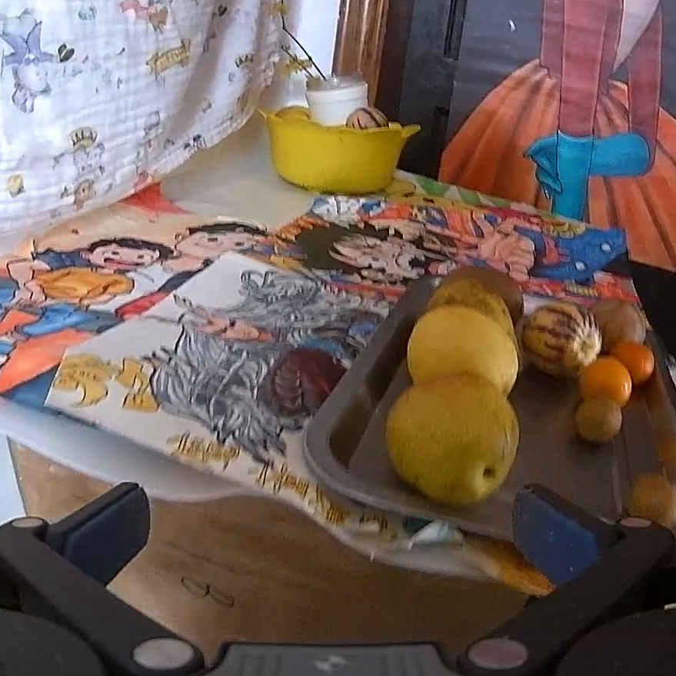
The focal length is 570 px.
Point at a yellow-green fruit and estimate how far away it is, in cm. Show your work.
Location: (451, 432)
Endpoints: (385, 439), (517, 439)
Span in the image = 517 − 385 = 132 px
Real span ≈ 5.3 cm
Depth = focal length × real span / span in the image = 570 × 5.3 / 132 = 22.9 cm
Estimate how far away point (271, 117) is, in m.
0.689
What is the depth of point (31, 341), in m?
0.295
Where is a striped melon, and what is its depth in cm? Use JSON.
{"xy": [563, 338], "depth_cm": 33.3}
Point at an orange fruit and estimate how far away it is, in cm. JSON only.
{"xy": [605, 376], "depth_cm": 31.4}
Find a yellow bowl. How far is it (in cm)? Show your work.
Location: (319, 158)
Endpoints: (271, 150), (398, 161)
Span in the image = √((398 − 271)² + (161 − 150)²) = 127 px
Real span ≈ 16.6 cm
Depth = focal length × real span / span in the image = 570 × 16.6 / 127 = 74.5 cm
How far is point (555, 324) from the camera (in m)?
0.338
